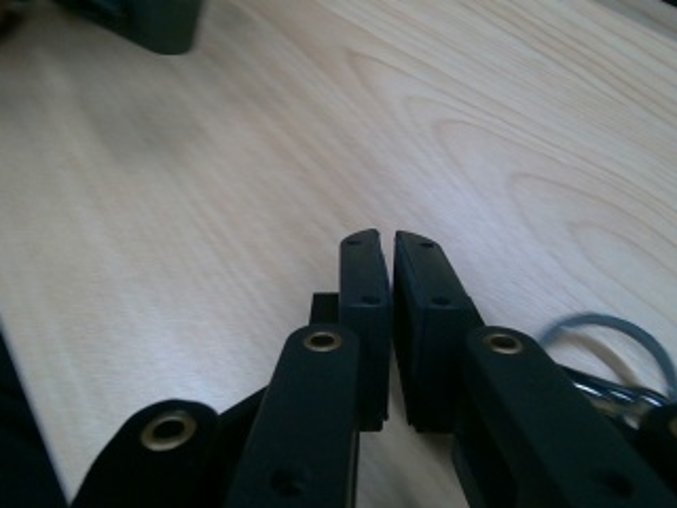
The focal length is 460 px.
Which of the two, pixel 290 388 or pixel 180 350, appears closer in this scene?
pixel 290 388

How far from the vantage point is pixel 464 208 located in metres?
0.127

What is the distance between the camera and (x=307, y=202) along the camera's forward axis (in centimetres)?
13.6

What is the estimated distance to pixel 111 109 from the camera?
16.9 centimetres

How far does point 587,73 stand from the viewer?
14.4 cm

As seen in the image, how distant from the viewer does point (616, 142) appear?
0.130 m

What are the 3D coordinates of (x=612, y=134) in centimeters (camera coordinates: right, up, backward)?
(8.0, 3.5, -13.2)

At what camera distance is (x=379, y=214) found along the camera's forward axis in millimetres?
130

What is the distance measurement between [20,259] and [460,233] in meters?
0.132

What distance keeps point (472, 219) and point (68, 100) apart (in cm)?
15.5

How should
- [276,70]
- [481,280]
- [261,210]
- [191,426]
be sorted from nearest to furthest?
[191,426], [481,280], [261,210], [276,70]

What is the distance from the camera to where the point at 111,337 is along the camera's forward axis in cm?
12.5

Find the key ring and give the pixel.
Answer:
(608, 354)

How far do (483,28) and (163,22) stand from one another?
10.6 centimetres

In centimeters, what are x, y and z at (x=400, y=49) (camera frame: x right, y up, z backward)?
(2.2, 7.2, -16.2)

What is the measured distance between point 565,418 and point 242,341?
82 mm

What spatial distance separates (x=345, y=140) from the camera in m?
0.145

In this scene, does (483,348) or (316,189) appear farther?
(316,189)
